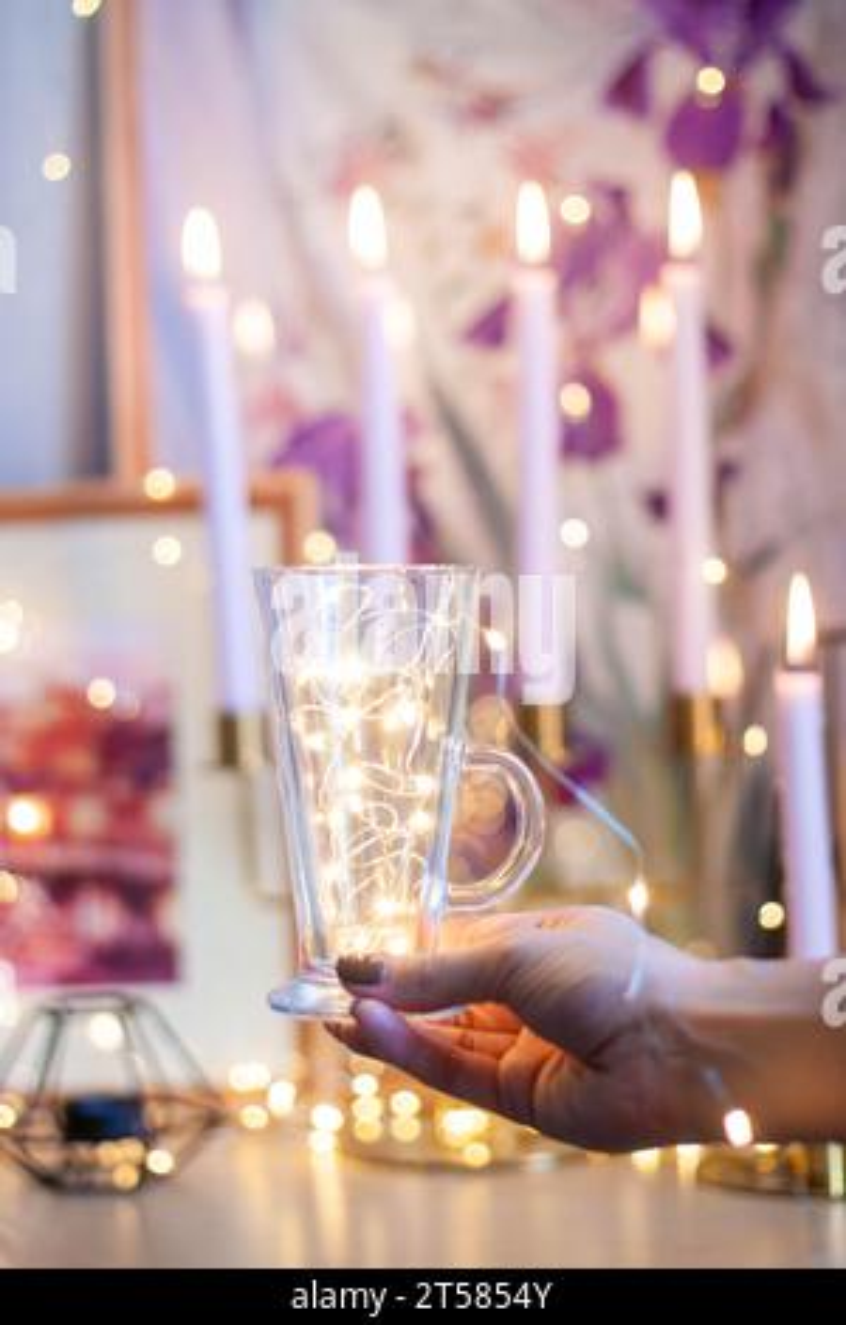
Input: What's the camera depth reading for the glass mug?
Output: Approx. 1.23 m.
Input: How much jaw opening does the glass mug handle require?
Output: Approx. 0.04 m.
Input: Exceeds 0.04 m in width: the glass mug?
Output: Yes.
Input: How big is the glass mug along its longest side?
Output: Approx. 0.15 m.
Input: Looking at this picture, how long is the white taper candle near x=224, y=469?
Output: Approx. 0.23 m.
